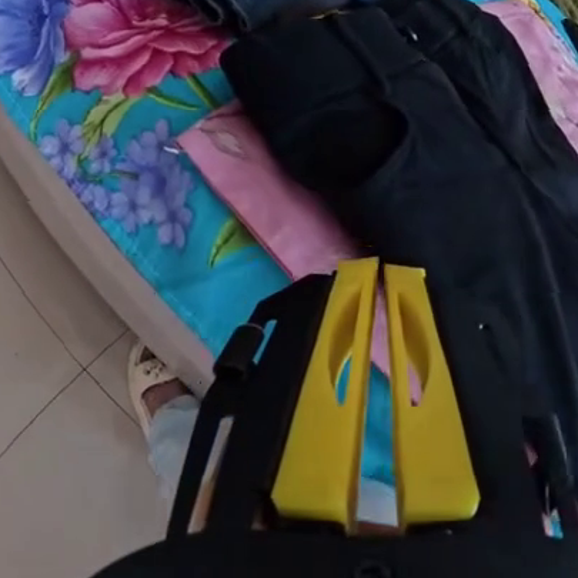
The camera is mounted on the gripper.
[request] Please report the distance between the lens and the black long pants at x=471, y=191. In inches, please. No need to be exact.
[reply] 13 inches.
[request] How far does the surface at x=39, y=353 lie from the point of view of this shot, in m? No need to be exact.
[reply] 0.88 meters.
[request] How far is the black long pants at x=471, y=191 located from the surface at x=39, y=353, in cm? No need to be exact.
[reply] 98 centimeters.
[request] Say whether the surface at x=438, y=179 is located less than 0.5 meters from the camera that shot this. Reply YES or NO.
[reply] YES.
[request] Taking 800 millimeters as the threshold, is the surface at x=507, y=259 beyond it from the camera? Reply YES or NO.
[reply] NO.
